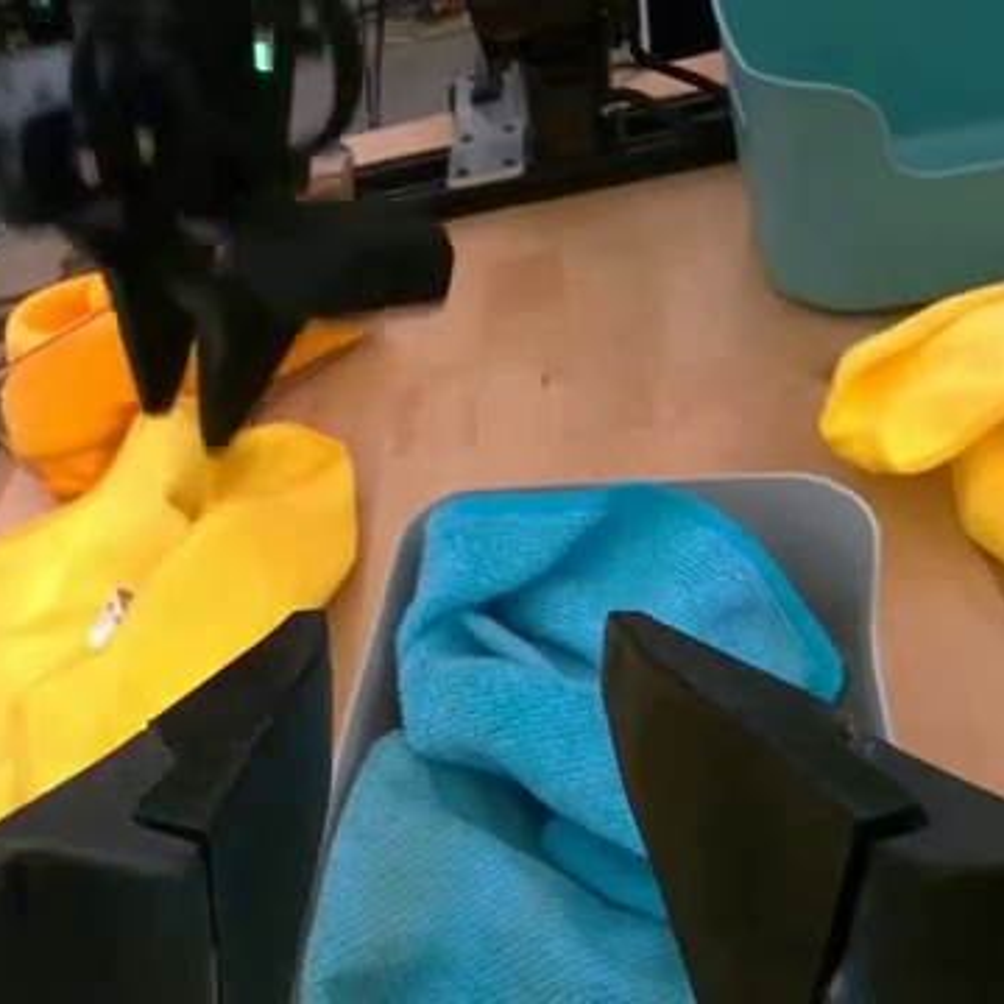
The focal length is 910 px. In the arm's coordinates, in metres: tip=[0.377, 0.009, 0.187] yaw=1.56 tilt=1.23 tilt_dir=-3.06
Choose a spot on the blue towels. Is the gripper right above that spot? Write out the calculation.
Blue towels: pixel (578, 670)
Going straight down, the gripper lands: below the image
Error right in the image ≈ 0.011 m
Error up in the image ≈ 0.085 m
Image right, in the arm's axes = (cos(yaw), sin(yaw)) = (cos(1.56), sin(1.56)) = (0.011, 1.000)
Image up, in the arm's axes = (-sin(yaw), cos(yaw)) = (-1.000, 0.011)
Move = error right * image right + error up * image up = 0.011 * (0.011, 1.000) + 0.085 * (-1.000, 0.011) = (-0.085, 0.012) m
Target = tip + move = (0.377, 0.009) + (-0.085, 0.012) = (0.292, 0.021) m
Distance to move = sqrt((-0.085)^2 + 0.012^2) = 0.086 m
Lined up (within 0.02 m)? 0.086 >= 0.02, so no
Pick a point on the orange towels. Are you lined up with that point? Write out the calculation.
Orange towels: pixel (62, 391)
Going straight down, the gripper lands: below the image
Error right in the image ≈ -0.210 m
Error up in the image ≈ 0.313 m
Image right, in the arm's axes = (cos(yaw), sin(yaw)) = (cos(1.56), sin(1.56)) = (0.011, 1.000)
Image up, in the arm's axes = (-sin(yaw), cos(yaw)) = (-1.000, 0.011)
Move = error right * image right + error up * image up = -0.210 * (0.011, 1.000) + 0.313 * (-1.000, 0.011) = (-0.315, -0.207) m
Target = tip + move = (0.377, 0.009) + (-0.315, -0.207) = (0.062, -0.198) m
Distance to move = sqrt((-0.315)^2 + (-0.207)^2) = 0.377 m
Lined up (within 0.02 m)? 0.377 >= 0.02, so no
